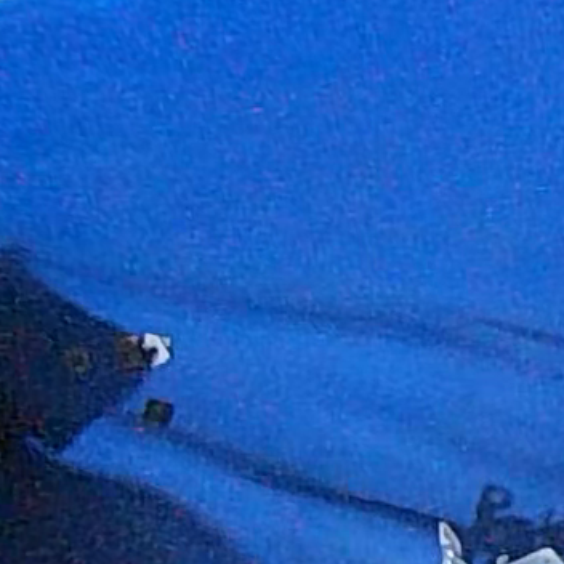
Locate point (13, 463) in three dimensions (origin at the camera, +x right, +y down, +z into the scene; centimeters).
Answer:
(-8.7, 5.9, 33.3)

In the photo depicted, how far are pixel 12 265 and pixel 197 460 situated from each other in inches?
4.28

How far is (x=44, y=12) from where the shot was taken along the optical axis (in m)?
0.486

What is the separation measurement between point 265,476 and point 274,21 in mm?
251

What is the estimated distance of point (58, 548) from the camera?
1.081 feet

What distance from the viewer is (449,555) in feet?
1.009

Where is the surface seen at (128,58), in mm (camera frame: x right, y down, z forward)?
(-71, -103, 485)

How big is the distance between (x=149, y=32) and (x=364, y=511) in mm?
266

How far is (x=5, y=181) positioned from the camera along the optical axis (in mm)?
420

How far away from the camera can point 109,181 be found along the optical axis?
0.439m

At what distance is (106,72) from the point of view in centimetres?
47.6

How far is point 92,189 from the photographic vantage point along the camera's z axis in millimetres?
432

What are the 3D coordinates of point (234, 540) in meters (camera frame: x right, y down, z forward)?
(-0.016, 0.087, 0.338)

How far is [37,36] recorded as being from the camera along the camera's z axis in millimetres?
474

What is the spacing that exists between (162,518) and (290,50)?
0.250 metres

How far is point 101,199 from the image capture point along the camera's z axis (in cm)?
43.1
